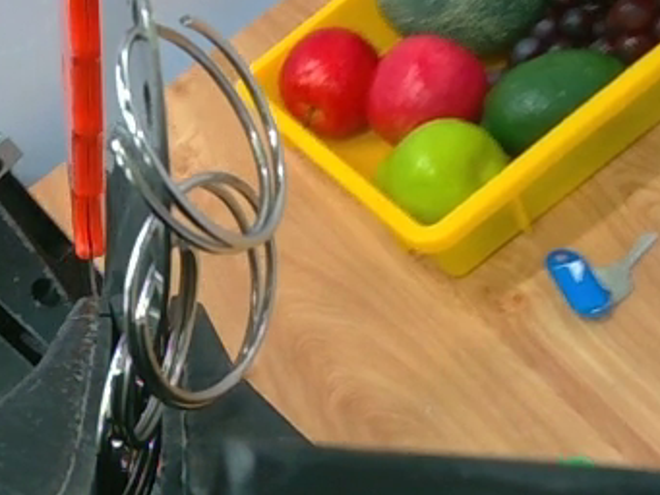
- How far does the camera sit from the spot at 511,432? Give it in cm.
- 47.7 cm.
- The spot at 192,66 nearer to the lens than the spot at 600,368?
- No.
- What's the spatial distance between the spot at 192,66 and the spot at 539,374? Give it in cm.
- 46.2 cm.
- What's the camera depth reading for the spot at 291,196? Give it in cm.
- 64.2 cm.
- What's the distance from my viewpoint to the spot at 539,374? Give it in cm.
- 49.1 cm.
